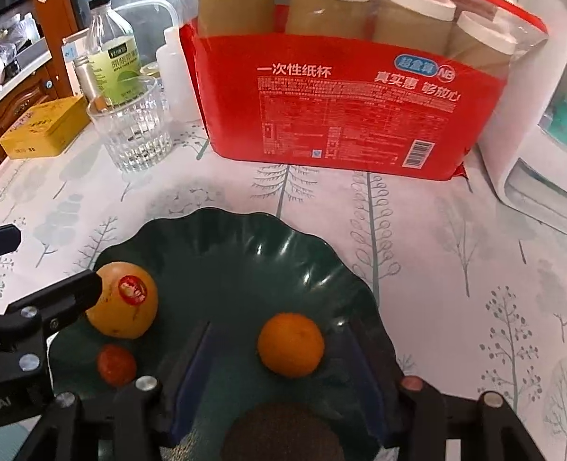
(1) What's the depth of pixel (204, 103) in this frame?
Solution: 0.243 meters.
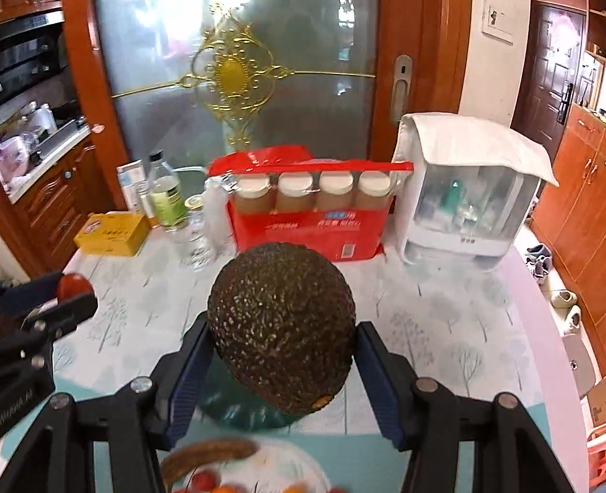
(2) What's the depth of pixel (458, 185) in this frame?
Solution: 0.469 meters.
